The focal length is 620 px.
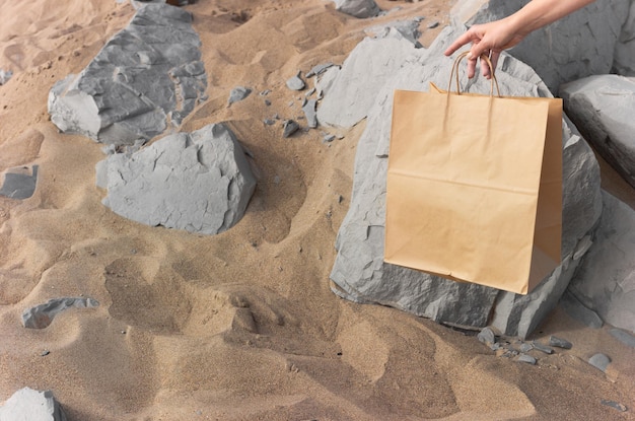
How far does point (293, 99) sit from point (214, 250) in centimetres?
118

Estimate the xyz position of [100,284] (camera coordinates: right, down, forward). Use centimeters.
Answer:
(-92, 32, 263)

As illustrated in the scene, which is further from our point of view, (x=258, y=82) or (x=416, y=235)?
(x=258, y=82)

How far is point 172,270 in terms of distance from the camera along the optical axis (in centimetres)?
275

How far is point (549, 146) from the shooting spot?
188 cm

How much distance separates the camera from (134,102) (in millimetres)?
3762

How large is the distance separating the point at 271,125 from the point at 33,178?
4.52ft

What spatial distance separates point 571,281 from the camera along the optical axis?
275 cm

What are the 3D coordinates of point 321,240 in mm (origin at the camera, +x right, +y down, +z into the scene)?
(17, 144, 2914)

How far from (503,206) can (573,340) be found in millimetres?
1037

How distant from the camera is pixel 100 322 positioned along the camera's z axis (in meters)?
2.39

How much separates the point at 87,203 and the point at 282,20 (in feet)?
6.80

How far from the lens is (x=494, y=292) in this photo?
8.46 feet

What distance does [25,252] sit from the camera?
114 inches

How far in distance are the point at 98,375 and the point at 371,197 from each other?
1.28 m

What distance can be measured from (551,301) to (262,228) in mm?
1378

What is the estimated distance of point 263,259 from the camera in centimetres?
288

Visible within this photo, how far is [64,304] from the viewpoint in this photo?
2.48 m

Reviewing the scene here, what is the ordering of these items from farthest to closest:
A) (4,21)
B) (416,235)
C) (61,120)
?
(4,21) → (61,120) → (416,235)

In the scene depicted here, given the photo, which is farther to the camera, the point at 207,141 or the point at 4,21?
the point at 4,21

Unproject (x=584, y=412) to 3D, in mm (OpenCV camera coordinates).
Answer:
(928, 701, 2141)

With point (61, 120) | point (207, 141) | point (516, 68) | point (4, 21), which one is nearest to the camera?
point (516, 68)
